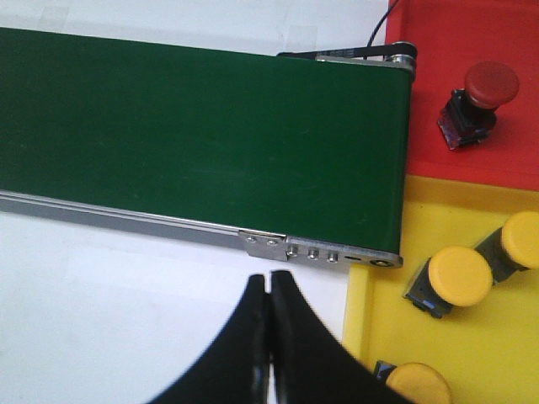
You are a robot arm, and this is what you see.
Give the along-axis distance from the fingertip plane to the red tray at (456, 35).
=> 35.5 cm
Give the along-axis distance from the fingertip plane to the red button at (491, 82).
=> 22.5 cm
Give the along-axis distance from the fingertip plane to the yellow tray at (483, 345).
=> 15.8 cm
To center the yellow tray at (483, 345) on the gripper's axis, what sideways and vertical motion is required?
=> 15.9 cm right, then 14.7 cm down
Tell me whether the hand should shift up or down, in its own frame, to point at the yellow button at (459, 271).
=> down
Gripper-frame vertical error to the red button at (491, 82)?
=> 3.8 cm up
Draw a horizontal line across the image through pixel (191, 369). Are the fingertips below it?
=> no
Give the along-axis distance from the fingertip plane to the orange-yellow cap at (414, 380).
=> 9.2 cm
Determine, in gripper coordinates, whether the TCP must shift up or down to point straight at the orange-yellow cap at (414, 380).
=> down
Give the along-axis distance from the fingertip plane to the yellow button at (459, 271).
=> 13.3 cm
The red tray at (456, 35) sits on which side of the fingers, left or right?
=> right
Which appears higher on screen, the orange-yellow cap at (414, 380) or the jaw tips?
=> the jaw tips
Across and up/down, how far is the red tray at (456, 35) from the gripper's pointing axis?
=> 18.6 cm right, then 7.1 cm up
